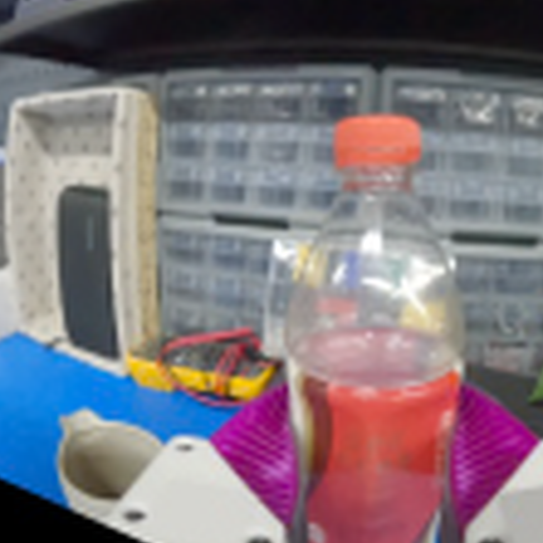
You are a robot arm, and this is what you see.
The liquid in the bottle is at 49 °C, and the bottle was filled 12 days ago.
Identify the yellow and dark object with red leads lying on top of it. It looks like a multimeter with red test leads.
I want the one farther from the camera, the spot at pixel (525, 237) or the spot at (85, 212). the spot at (85, 212)
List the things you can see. I can see a bottle of pinkish-red liquid, purple gripper fingers, a yellow multimeter with red leads, a beige cup-like container, a patterned light box with a dark object in it, and grey drawer cabinets.
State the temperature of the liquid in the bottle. The liquid in the bottle is at 49 °C.
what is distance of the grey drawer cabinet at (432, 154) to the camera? 17.0 inches
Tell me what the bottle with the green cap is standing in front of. The bottle's cap is orange-red, not green.
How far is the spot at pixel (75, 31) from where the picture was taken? 19.0 inches
